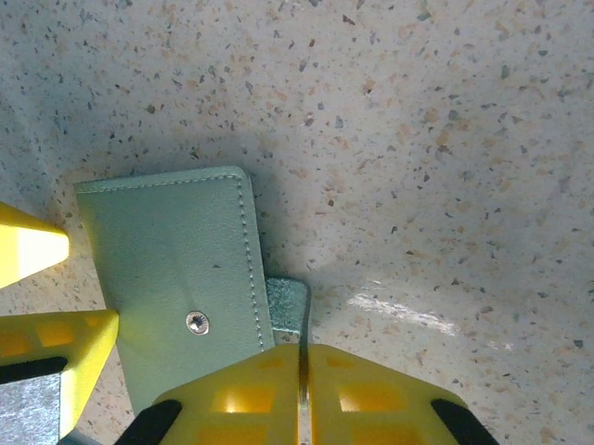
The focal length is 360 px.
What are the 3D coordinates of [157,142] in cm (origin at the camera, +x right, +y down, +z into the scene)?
(-5.4, -3.2, 13.9)

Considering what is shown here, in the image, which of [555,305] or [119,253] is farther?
[119,253]

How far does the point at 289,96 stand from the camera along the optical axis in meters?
0.116

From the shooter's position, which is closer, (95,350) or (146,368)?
(95,350)

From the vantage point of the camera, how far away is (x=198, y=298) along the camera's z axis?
0.410ft

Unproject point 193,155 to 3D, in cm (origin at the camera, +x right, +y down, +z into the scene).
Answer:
(-3.9, -2.6, 13.4)

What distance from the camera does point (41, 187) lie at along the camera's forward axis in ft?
0.551

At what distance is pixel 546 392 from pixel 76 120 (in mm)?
199

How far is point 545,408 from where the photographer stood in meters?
0.114

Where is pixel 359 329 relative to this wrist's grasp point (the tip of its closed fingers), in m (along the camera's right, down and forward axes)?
(0.020, 0.002, 0.036)

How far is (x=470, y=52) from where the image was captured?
96mm

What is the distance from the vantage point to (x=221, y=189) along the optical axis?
4.44 inches

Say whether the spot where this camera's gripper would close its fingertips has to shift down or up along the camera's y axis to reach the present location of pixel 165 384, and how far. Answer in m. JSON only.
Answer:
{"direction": "down", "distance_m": 0.028}

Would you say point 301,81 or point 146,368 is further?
point 146,368

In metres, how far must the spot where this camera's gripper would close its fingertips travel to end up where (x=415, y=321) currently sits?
0.047

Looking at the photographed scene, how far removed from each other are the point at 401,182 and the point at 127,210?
0.306 feet

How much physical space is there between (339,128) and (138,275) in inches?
3.48

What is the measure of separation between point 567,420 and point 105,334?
15.6cm

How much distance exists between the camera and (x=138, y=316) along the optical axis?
0.138 meters

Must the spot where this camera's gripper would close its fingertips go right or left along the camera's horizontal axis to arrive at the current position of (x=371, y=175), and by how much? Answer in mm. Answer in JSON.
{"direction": "right", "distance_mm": 22}

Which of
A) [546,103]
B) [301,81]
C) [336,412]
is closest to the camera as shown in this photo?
[336,412]

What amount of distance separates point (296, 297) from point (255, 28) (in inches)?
3.58

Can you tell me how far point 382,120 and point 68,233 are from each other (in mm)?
151

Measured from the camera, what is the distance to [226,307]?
12.2 centimetres

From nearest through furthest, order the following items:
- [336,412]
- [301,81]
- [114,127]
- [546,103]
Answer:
[336,412], [546,103], [301,81], [114,127]

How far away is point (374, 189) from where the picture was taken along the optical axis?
115 mm

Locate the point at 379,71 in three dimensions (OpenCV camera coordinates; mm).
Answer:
(23, -45, 105)
